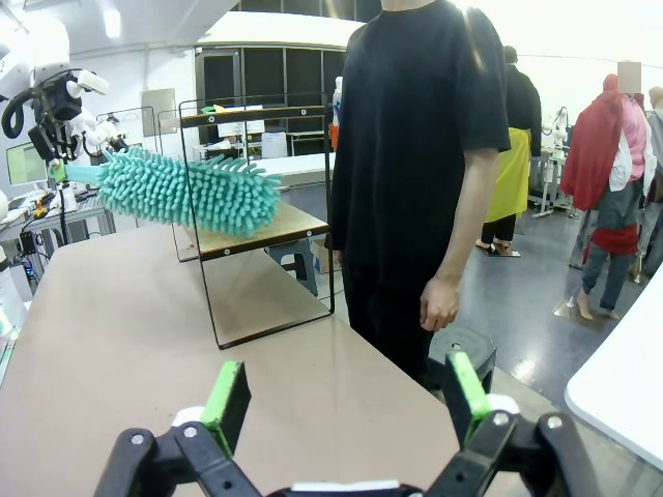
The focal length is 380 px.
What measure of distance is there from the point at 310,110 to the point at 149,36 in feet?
18.27

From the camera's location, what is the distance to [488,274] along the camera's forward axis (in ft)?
8.58

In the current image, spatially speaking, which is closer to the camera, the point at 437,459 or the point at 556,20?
the point at 437,459

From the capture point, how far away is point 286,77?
617.8cm

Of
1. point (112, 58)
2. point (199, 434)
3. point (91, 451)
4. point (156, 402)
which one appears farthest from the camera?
point (112, 58)

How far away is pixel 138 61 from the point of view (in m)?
4.95

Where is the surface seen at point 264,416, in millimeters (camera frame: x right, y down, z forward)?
(-81, 193, 425)

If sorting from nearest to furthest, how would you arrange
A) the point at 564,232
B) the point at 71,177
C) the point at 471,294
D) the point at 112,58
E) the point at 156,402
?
1. the point at 156,402
2. the point at 71,177
3. the point at 471,294
4. the point at 564,232
5. the point at 112,58

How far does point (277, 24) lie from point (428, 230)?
6.55 metres

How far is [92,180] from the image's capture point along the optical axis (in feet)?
1.64

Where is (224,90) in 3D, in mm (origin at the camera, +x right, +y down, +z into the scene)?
(-1840, -2916, 5802)

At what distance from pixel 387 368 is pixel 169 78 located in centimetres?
642.4

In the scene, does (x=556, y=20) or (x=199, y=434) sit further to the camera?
(x=556, y=20)

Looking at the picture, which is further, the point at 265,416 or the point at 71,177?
the point at 71,177

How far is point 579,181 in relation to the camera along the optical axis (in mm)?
1797

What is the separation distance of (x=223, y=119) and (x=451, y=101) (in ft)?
1.24

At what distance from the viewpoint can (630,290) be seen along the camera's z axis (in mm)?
2174

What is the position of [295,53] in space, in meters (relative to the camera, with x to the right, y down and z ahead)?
(-0.640, -3.758, 6.058)

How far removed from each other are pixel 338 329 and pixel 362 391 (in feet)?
0.50

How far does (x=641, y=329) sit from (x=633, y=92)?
74.62 inches

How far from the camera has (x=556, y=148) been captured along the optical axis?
3.77 meters

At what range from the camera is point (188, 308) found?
2.191 feet

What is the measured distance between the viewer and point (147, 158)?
498 mm
